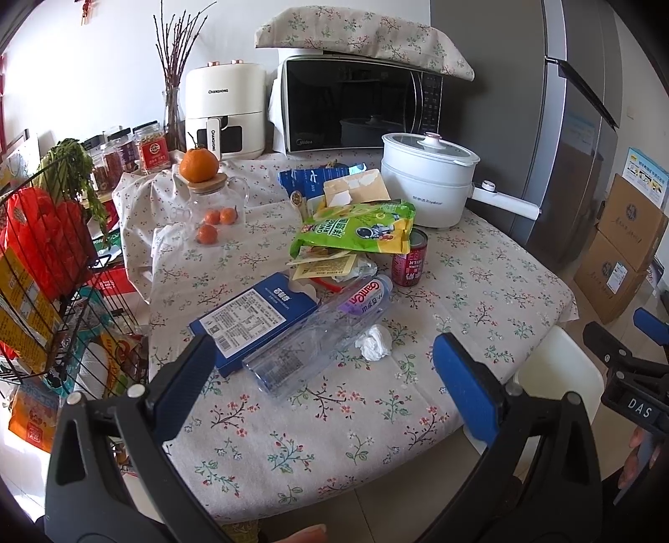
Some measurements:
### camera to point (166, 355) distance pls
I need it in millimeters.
About 289 mm from the camera.

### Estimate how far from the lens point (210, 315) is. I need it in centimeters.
32.0 cm from the camera.

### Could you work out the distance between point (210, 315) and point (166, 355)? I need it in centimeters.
Estimated: 8.9 cm.

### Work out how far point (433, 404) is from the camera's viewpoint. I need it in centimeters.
The camera is 24.6 cm from point (433, 404).

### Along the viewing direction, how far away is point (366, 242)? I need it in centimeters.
Roughly 32.9 cm from the viewpoint.

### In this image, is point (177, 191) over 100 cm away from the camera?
no

